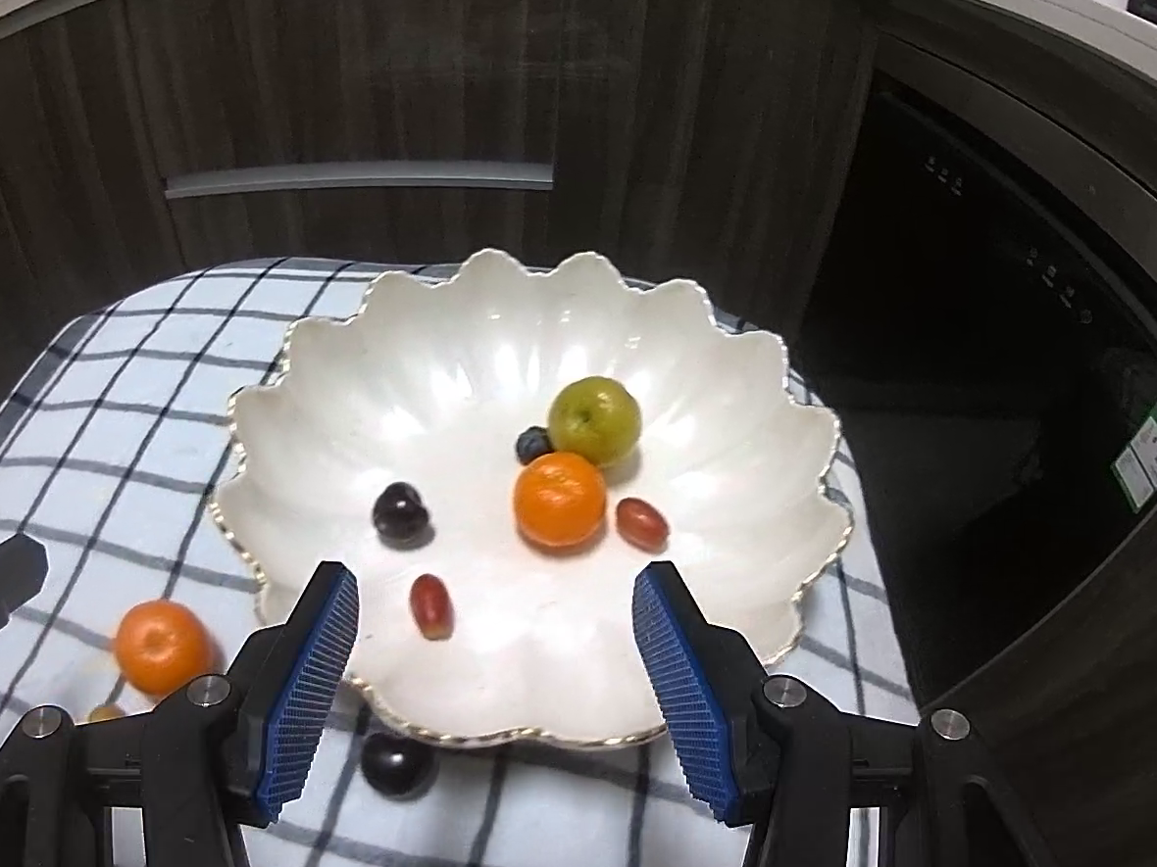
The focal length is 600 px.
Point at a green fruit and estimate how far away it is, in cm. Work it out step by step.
Location: (592, 418)
Edges: (553, 402), (639, 434)
Size in pixels = √((639 − 553)² + (434 − 402)²) = 92 px
Real size ≈ 4.5 cm
Depth = focal length × real size ÷ size in pixels = 600 × 4.5 ÷ 92 = 29.3 cm
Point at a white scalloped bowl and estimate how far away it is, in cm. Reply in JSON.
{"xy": [424, 387], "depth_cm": 35.5}
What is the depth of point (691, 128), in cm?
69.7
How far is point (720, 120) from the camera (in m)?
0.683
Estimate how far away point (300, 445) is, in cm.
29.5
